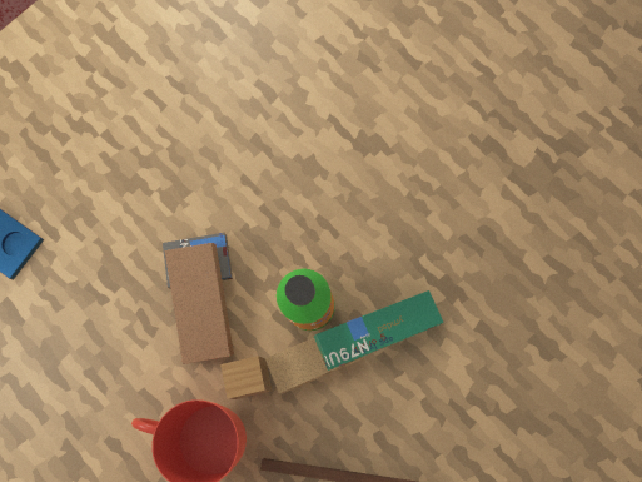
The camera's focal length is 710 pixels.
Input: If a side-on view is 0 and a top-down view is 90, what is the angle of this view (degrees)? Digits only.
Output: 77
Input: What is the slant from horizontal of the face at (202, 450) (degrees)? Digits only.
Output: 0
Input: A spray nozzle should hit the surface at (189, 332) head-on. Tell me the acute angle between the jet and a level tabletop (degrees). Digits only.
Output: 80
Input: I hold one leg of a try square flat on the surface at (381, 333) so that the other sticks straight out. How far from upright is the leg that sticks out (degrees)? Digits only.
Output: 18
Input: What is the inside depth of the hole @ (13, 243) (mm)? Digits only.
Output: 6
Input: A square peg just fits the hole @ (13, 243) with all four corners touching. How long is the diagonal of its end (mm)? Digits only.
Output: 30
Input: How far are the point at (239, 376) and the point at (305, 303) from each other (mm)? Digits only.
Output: 126
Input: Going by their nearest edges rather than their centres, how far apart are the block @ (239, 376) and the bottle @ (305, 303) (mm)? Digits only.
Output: 52
